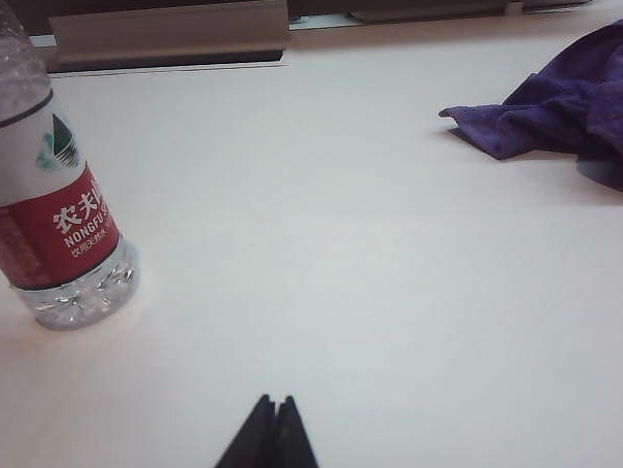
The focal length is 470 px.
For the bottle at (52, 208) versus the spot at pixel (557, 196), the deeper object is the spot at pixel (557, 196).
From the viewpoint of this photo, the spot at pixel (436, 86) is 50.5 centimetres away.
Measured point to point, the bottle at (52, 208) and the spot at pixel (620, 14) are 73.3 centimetres apart.
The spot at pixel (340, 275) and the spot at pixel (557, 196) sit about 16.9 centimetres from each other.
Ranking the spot at pixel (45, 164) and the spot at pixel (620, 14) by depth, the farther comes out as the spot at pixel (620, 14).
A string stretched from the spot at pixel (573, 332) to the spot at pixel (183, 386) would measure 20.1 centimetres.
